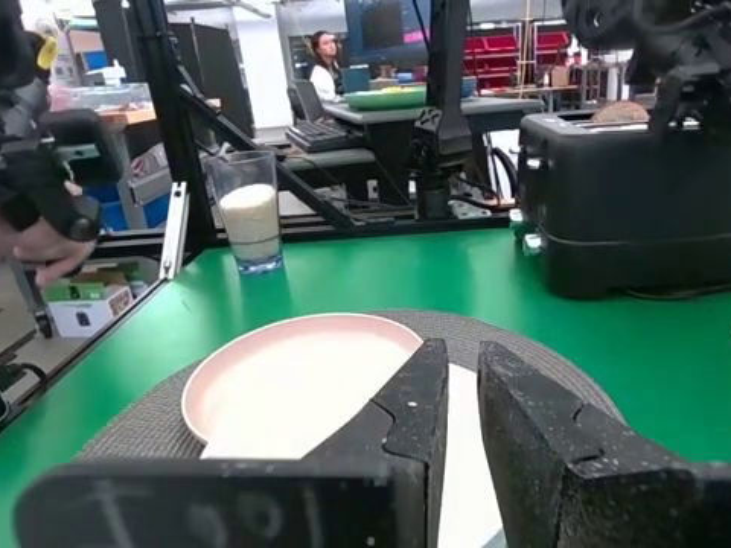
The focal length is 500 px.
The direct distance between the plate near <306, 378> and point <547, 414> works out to 14.8in.
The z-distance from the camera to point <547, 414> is 2.6in.
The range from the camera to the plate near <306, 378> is 16.9in.
